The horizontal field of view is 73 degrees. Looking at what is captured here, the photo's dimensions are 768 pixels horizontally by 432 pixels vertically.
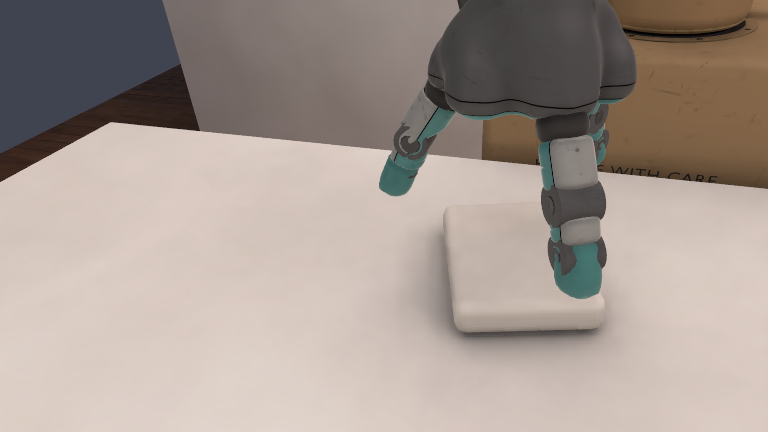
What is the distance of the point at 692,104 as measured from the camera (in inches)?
19.63

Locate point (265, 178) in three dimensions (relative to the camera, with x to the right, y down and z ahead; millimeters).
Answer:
(-129, -41, 567)

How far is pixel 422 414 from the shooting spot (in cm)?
31.0

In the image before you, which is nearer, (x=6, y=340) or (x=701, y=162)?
(x=6, y=340)

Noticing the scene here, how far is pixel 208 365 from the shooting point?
353mm

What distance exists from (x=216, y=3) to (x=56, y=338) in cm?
176.8

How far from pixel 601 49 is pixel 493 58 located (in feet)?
0.171

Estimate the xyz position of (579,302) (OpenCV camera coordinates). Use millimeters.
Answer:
(128, 57, 342)

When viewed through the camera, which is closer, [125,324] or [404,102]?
[125,324]

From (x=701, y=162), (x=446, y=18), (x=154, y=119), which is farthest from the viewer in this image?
(x=154, y=119)

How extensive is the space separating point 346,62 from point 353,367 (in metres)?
1.629

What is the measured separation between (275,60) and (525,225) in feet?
5.595

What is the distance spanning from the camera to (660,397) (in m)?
0.309

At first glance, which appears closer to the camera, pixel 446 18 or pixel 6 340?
pixel 6 340

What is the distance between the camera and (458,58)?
0.258 metres

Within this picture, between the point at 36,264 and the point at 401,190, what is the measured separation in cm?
34.7

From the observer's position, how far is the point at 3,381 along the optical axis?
0.354 m

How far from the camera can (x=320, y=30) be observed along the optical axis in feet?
5.918

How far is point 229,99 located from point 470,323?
1.959 meters

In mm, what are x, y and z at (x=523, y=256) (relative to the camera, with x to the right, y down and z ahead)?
(102, 30, 382)

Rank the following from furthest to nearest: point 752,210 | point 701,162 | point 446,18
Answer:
point 446,18 > point 701,162 > point 752,210

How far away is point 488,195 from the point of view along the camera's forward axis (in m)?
0.507

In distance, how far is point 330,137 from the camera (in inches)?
80.17
